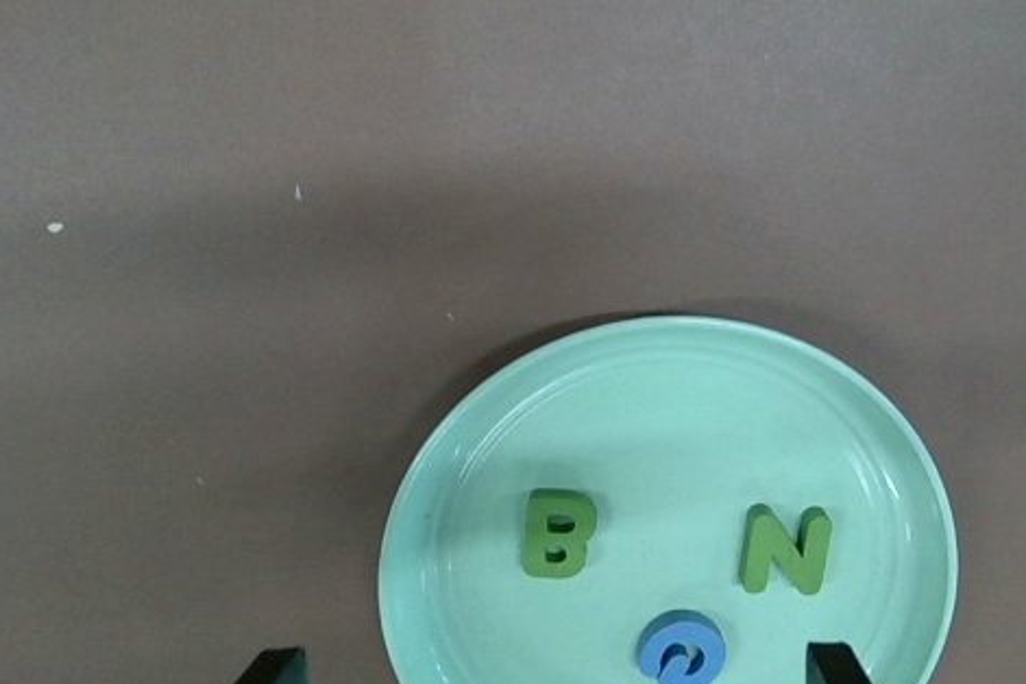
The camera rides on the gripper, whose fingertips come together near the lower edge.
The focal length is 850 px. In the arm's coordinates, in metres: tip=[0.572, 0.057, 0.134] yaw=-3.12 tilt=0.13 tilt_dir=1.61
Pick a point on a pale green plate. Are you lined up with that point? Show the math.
Pale green plate: pixel (652, 404)
Where the gripper would land: (576, 429)
Error right in the picture ≈ 0.026 m
Error up in the picture ≈ 0.009 m
Picture right, in the arm's axes = (cos(yaw), sin(yaw)) = (cos(-3.12), sin(-3.12)) = (-1.000, -0.022)
Picture up, in the arm's axes = (-sin(yaw), cos(yaw)) = (0.022, -1.000)
Move = error right · picture right + error up · picture up = 0.026 · (-1.000, -0.022) + 0.009 · (0.022, -1.000) = (-0.026, -0.010) m
Goal = tip + move = (0.572, 0.057) + (-0.026, -0.010) = (0.546, 0.047) m
Distance to move = √((-0.026)² + (-0.010)²) = 0.028 m
Lined up (within 0.02 m)? 0.028 ≥ 0.02, so no
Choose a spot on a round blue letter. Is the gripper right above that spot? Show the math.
Round blue letter: pixel (680, 654)
Where the gripper would land: (576, 429)
Error right in the picture ≈ 0.036 m
Error up in the picture ≈ -0.086 m
Picture right, in the arm's axes = (cos(yaw), sin(yaw)) = (cos(-3.12), sin(-3.12)) = (-1.000, -0.022)
Picture up, in the arm's axes = (-sin(yaw), cos(yaw)) = (0.022, -1.000)
Move = error right · picture right + error up · picture up = 0.036 · (-1.000, -0.022) + (-0.086) · (0.022, -1.000) = (-0.038, 0.085) m
Goal = tip + move = (0.572, 0.057) + (-0.038, 0.085) = (0.534, 0.142) m
Distance to move = √((-0.038)² + 0.085²) = 0.093 m
Lined up (within 0.02 m)? 0.093 ≥ 0.02, so no
